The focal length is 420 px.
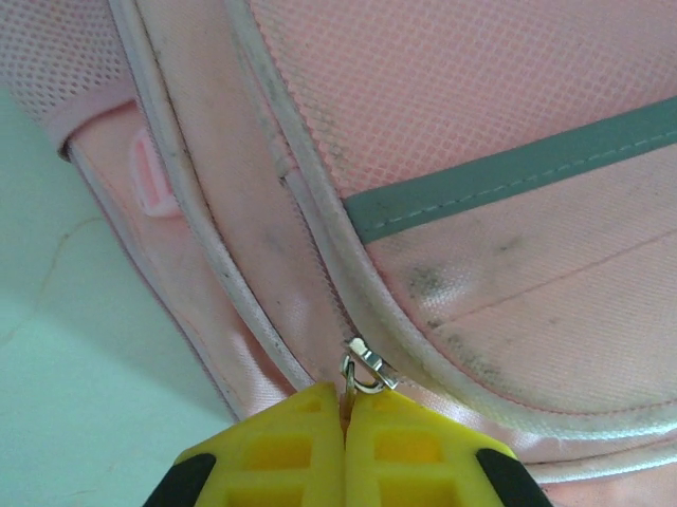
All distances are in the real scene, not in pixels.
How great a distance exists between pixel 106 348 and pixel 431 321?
0.160 metres

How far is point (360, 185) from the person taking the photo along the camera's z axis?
0.078 m

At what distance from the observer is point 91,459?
17.8cm

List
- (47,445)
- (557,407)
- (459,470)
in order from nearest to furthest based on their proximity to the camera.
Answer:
(459,470)
(557,407)
(47,445)

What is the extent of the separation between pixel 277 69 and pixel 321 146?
1.7 centimetres

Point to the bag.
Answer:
(476, 106)

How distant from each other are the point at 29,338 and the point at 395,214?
0.181m

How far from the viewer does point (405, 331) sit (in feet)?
0.261

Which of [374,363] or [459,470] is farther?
[374,363]

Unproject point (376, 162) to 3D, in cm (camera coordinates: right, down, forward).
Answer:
(0.7, -1.7, 7.8)

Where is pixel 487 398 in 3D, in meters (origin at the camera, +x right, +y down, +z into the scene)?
(0.029, 0.028, 0.080)

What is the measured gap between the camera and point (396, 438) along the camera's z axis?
2.81 inches

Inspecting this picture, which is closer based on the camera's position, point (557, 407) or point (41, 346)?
point (557, 407)

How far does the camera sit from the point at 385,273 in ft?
0.260

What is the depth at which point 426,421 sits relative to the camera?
73 mm

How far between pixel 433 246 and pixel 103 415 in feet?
0.569

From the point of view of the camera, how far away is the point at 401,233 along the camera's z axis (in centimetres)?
7.9

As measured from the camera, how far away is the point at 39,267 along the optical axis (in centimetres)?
17.8
